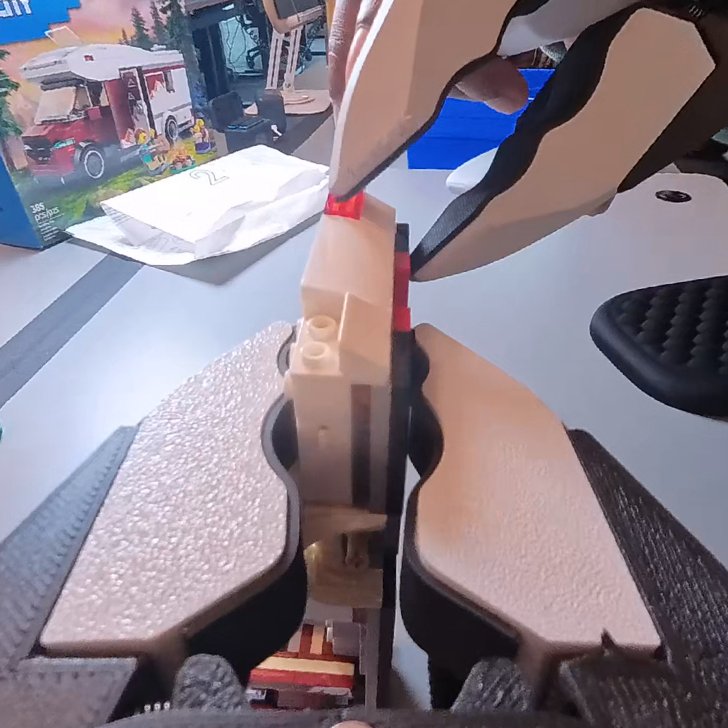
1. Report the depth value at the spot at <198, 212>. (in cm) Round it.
54 cm.
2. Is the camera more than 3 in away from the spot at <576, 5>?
Yes.
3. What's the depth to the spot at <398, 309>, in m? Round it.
0.12 m.
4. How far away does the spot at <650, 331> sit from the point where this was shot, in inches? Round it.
15 in.
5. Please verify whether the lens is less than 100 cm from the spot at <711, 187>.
Yes.
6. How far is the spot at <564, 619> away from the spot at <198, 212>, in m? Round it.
0.53 m.
